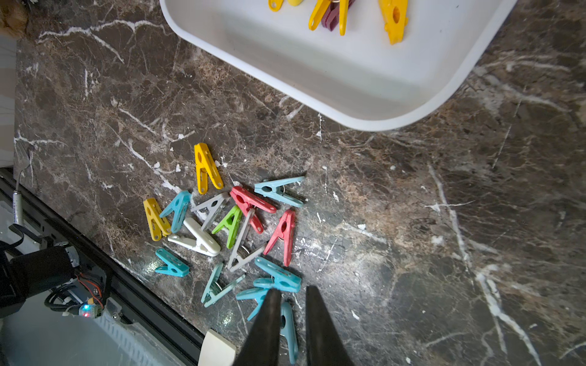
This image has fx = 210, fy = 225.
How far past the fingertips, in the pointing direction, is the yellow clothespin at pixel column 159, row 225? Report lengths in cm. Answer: About 15.8 cm.
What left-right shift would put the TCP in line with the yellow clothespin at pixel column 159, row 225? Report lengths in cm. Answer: Left 18.0 cm.
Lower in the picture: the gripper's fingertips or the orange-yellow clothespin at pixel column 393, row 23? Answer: The gripper's fingertips.
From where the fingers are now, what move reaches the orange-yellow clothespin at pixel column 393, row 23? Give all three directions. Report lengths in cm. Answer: Right 7.8 cm, up 11.9 cm and forward 13.2 cm.
